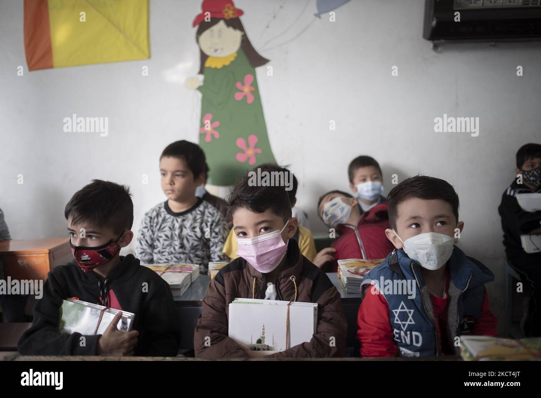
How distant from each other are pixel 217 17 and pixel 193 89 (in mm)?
482

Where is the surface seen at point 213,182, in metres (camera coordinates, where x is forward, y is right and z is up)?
(2.57, -0.40, 0.11)

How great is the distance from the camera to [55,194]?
1.98m

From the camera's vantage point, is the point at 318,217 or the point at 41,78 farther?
the point at 318,217

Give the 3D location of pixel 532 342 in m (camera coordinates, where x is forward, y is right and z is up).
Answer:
(0.66, 0.47, -0.26)

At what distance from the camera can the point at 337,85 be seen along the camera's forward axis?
2328 mm

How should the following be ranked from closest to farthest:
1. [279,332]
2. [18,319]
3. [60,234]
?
[279,332], [18,319], [60,234]

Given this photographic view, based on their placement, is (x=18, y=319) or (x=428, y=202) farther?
(x=18, y=319)

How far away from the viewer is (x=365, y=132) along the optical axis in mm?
2355

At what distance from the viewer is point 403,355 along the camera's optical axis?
3.10 ft

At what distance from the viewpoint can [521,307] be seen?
169 cm

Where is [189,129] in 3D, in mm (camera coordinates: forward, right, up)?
(2432, -536, 459)

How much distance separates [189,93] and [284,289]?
1.81m

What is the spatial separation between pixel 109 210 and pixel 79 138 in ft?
4.41

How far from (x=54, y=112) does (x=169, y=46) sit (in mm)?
800

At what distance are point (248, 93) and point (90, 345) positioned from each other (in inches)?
74.8

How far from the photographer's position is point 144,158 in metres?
2.34

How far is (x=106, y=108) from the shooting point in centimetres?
229

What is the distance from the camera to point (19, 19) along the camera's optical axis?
192 cm

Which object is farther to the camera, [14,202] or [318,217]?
[318,217]

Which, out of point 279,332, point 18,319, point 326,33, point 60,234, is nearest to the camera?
point 279,332

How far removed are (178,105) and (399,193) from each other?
5.93ft

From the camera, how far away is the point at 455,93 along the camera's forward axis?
209cm
